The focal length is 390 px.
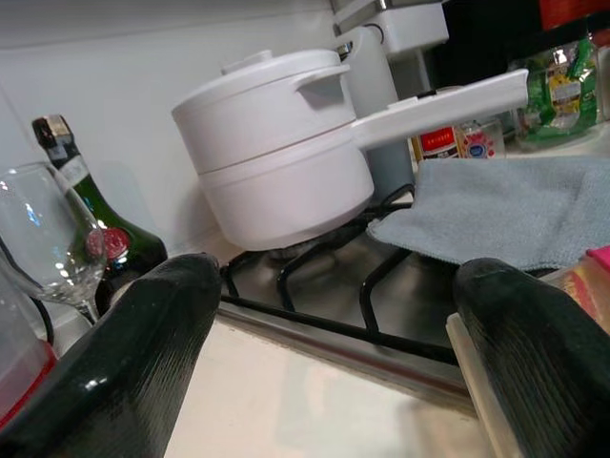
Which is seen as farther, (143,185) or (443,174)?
(143,185)

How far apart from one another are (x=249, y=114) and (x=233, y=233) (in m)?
0.127

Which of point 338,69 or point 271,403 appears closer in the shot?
point 271,403

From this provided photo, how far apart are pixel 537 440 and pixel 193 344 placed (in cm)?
6.8

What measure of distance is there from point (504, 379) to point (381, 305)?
0.209 meters

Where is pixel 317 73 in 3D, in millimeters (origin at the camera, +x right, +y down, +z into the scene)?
(8, -139, 347)

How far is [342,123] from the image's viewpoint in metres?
0.385

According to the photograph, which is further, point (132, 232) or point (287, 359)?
point (132, 232)

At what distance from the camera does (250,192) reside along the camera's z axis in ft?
1.223

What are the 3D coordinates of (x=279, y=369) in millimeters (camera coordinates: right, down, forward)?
(-21, 102, 281)

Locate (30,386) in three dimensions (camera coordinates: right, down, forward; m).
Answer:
(-0.195, 0.110, 0.270)

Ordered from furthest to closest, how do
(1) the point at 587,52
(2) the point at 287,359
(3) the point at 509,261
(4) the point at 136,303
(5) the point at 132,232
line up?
(1) the point at 587,52 > (5) the point at 132,232 > (2) the point at 287,359 > (3) the point at 509,261 > (4) the point at 136,303

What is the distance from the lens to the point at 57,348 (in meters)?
0.380

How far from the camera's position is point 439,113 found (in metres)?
0.376

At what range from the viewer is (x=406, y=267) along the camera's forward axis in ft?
1.055

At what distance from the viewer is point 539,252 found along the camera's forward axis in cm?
22.7

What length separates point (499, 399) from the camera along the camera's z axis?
82 mm

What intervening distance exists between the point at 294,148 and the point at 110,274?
215 millimetres

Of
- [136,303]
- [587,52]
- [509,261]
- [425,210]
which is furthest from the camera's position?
[587,52]

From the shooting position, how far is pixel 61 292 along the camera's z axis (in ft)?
1.063

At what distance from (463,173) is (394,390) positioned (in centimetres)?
21.8

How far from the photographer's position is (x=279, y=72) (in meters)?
0.346
